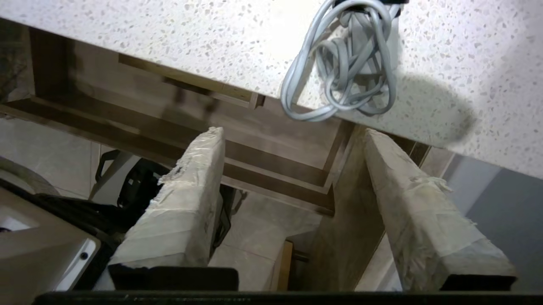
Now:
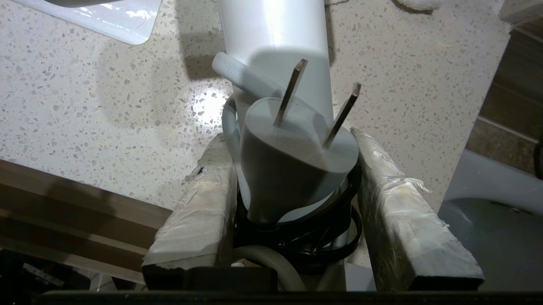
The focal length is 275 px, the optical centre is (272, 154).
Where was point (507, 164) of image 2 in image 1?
out of view
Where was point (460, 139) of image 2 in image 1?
out of view
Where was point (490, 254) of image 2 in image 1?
out of view
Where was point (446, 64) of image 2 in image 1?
out of view
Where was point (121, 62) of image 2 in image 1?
out of view
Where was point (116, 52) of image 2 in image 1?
out of view
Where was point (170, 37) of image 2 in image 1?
out of view
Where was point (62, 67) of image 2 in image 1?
out of view
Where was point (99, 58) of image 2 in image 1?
out of view
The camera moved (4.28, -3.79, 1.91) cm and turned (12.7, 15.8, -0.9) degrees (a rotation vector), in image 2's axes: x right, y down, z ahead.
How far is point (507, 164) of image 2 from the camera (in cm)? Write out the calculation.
Match in image 1: out of view, so can't triangulate
Estimated depth ≈ 55.8 cm
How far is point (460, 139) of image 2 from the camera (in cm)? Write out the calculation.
Match in image 1: out of view, so can't triangulate
Estimated depth ≈ 28.9 cm
